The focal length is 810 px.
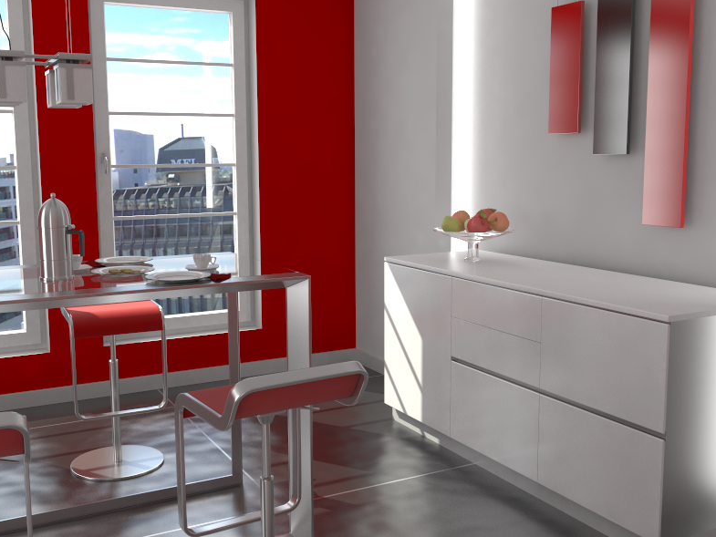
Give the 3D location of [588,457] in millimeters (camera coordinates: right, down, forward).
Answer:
(850, 696, 3009)

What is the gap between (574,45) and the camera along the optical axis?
377 cm

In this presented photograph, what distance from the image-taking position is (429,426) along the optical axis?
395cm

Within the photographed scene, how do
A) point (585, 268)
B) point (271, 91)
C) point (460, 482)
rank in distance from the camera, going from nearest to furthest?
1. point (460, 482)
2. point (585, 268)
3. point (271, 91)

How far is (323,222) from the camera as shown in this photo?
5335 millimetres

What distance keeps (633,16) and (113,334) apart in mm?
2608

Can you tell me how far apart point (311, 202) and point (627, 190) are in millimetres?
2231

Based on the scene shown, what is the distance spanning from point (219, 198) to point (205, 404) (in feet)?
10.1

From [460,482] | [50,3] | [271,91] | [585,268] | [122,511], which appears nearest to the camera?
[122,511]

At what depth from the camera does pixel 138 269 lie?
2862 mm

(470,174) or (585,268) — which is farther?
(470,174)

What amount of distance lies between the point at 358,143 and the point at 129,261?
252cm

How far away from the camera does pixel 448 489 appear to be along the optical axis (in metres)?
3.44

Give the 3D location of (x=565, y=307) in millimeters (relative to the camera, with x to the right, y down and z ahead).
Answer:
(778, 147, 3059)

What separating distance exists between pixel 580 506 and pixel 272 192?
2.81 meters

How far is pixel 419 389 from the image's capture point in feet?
13.1

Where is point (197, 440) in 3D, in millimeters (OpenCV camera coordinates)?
(-800, 858, 4020)

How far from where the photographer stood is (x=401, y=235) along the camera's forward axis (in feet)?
16.2

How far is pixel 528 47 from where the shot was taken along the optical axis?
4.13 meters

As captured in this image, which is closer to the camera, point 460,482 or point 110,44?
point 460,482

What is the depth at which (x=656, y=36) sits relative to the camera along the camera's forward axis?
336cm

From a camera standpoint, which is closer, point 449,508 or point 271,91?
point 449,508

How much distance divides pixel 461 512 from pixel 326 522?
54 cm
